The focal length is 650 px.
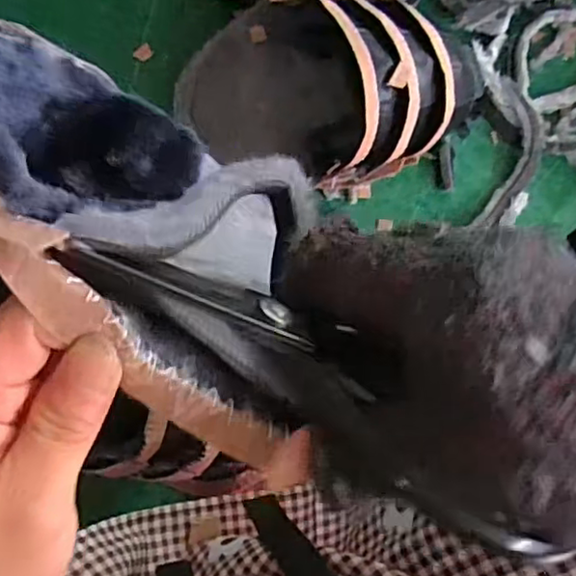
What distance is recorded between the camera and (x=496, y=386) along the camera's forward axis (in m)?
0.172

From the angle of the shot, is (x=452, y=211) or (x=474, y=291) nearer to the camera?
(x=474, y=291)

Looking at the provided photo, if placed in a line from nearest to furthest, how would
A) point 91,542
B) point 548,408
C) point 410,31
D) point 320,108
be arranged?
point 548,408 < point 91,542 < point 410,31 < point 320,108

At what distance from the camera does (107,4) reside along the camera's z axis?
0.778m

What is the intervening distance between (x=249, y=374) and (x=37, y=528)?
7.0 cm

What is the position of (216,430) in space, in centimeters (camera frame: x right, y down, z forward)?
(-2.2, 4.4, 19.6)

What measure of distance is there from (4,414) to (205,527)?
0.345 meters

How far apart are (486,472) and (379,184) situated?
2.028 feet

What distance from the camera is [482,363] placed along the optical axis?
173 mm

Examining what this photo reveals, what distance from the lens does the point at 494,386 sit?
172 mm

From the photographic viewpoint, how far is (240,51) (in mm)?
747

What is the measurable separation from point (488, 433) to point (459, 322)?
0.099 ft

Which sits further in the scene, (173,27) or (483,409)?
(173,27)

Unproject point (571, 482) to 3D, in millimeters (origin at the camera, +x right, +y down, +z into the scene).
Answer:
(73, 50, 168)

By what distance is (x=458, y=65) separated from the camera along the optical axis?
0.693m

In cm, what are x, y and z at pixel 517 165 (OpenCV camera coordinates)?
(26.4, -14.1, 76.4)

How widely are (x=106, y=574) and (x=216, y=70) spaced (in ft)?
1.820

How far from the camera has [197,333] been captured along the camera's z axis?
18.5 centimetres

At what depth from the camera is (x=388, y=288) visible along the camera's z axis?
18.6 centimetres

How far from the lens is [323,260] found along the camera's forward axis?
20.0 centimetres

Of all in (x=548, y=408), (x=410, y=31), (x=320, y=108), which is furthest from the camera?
(x=320, y=108)

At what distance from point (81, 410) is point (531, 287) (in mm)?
127
